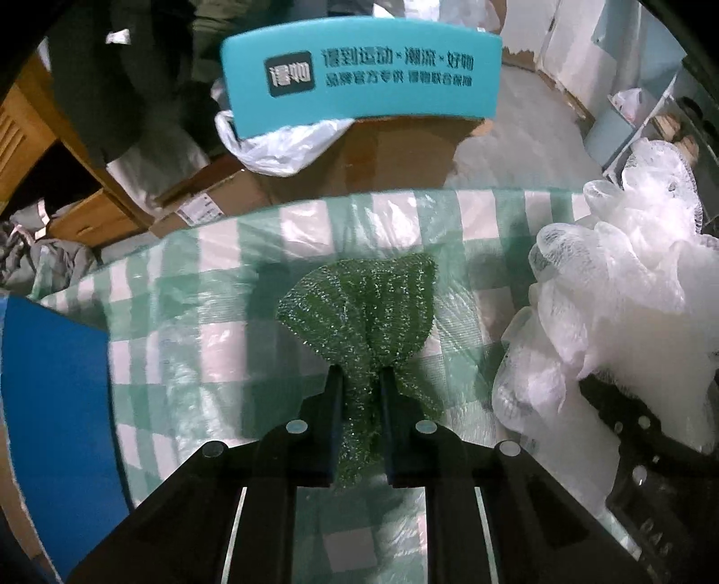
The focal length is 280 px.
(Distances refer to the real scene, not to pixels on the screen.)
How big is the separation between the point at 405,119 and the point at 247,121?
19.6 centimetres

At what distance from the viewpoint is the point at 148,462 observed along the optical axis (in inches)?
5.15

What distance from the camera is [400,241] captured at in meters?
0.166

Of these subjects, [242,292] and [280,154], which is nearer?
[242,292]

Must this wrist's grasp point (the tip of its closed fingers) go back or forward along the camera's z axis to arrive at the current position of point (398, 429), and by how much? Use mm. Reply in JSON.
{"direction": "back", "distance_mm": 52}

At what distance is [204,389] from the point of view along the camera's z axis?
138 millimetres

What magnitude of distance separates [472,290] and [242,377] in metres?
0.151

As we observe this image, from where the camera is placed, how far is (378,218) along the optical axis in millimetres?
165

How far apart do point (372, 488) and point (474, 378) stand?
92 millimetres

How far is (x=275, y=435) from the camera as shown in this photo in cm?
7.2

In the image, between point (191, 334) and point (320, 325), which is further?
point (191, 334)

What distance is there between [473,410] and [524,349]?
0.057 m

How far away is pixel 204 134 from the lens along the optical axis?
0.498 m

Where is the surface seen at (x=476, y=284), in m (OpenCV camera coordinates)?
(0.077, -0.012, 0.168)

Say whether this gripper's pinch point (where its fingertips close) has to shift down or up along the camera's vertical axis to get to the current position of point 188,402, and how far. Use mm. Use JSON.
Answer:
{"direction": "down", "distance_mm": 24}

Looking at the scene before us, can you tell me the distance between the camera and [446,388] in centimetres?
15.5

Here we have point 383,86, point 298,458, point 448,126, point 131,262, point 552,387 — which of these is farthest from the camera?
point 448,126

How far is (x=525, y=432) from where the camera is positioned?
0.376ft

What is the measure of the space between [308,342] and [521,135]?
1.045 m

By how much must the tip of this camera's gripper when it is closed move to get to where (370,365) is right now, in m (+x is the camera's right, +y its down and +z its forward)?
(0.006, -0.008, -0.017)

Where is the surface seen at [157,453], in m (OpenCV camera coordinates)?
(-0.137, 0.102, 0.129)

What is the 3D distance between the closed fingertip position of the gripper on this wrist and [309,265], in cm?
7.1

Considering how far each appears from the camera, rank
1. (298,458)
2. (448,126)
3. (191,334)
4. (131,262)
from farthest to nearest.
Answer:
(448,126), (131,262), (191,334), (298,458)

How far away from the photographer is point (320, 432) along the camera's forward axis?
0.252 feet

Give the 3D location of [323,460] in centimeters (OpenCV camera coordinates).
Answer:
(-1.0, 4.3, 6.6)

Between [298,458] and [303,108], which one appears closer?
[298,458]
